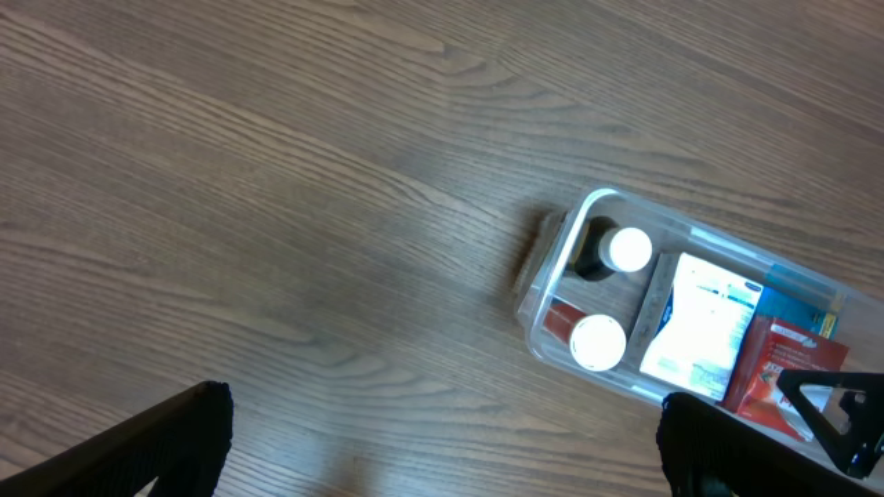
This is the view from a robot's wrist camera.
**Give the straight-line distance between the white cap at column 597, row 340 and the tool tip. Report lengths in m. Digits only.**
0.199

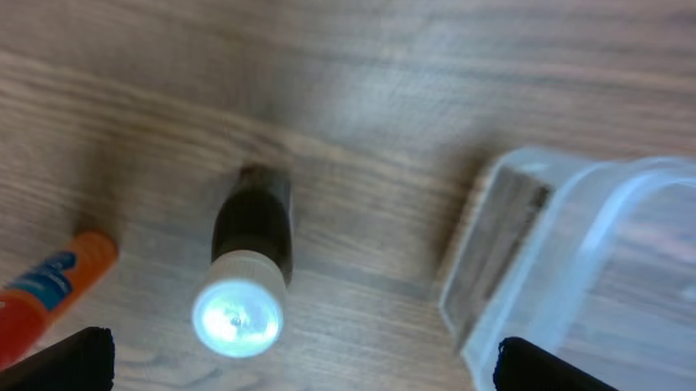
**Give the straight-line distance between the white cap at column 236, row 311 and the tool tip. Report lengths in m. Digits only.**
0.033

